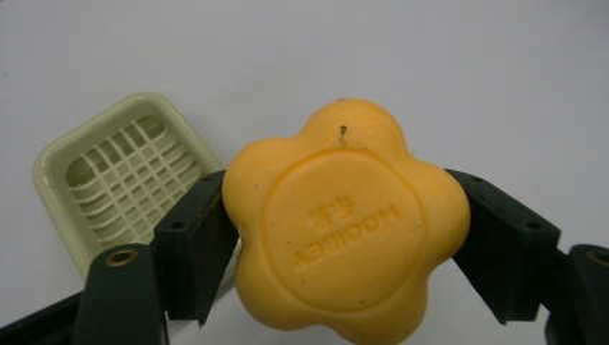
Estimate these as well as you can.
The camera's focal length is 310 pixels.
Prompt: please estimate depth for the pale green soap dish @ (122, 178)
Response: 7.3 in

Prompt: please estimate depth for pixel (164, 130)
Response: 7.8 in

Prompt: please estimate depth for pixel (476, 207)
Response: 3.1 in

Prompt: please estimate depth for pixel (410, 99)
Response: 8.7 in

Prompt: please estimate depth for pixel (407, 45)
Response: 9.6 in

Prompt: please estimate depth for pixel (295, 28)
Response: 10.0 in

